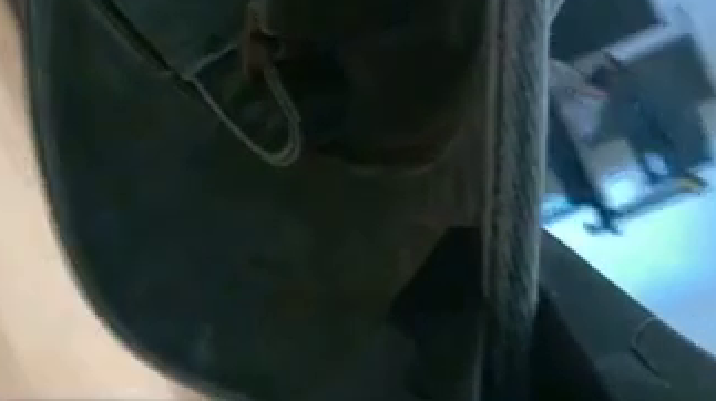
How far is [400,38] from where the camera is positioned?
149mm

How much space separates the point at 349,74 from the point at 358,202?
0.028m

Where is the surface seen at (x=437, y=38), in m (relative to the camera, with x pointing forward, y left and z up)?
(0.144, -0.016, 0.033)

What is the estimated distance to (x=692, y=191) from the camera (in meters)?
3.173

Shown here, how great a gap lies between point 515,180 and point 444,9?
0.070m

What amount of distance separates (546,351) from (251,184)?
10.2cm

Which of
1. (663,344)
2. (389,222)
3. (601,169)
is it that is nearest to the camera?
(663,344)

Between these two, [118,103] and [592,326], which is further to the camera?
[118,103]

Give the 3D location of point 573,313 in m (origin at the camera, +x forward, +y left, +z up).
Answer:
(0.076, -0.023, -0.012)

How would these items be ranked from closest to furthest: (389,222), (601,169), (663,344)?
(663,344), (389,222), (601,169)

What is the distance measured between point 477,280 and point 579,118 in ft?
10.873

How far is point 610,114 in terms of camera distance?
3204mm

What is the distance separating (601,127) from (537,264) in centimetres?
333.9

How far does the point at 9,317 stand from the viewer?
313 mm

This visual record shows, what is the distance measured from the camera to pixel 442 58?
145 mm

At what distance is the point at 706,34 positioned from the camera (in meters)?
3.167

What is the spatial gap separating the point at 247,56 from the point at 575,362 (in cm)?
11.4

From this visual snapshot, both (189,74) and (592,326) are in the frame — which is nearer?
(592,326)

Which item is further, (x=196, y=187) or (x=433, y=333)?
(x=196, y=187)

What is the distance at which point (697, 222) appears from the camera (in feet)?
11.130

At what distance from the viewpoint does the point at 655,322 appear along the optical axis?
7.3 cm

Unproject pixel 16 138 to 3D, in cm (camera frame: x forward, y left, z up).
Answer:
(35.2, 16.1, 3.0)

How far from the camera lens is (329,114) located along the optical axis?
15.8 centimetres
